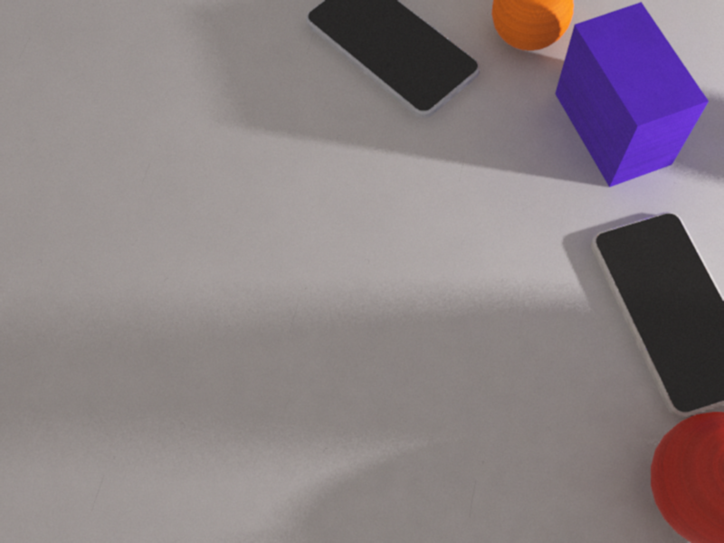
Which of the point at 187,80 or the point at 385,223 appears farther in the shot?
the point at 187,80

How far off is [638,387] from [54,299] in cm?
41.7

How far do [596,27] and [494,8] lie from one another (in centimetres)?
9.8

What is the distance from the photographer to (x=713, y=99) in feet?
2.045

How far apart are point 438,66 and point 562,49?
0.104 m

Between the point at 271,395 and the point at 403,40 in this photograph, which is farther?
the point at 403,40

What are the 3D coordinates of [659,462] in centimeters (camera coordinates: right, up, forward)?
(17.5, -11.3, 46.8)

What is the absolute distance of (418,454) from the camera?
52.4 cm

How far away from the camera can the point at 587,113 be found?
23.16 inches

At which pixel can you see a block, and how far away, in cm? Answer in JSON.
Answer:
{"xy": [628, 93], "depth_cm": 53.4}

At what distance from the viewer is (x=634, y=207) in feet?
1.931

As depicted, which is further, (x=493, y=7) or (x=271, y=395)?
(x=493, y=7)

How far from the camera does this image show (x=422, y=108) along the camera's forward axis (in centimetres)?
62.4

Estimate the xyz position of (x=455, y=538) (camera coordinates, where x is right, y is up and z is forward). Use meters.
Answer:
(0.059, -0.168, 0.502)

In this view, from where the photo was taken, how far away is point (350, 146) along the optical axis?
2.044 ft

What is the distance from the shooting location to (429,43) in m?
0.649

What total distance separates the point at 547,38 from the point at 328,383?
0.315 metres

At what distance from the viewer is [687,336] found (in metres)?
0.538

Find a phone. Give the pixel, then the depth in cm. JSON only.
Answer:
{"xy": [668, 308], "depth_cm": 54.7}
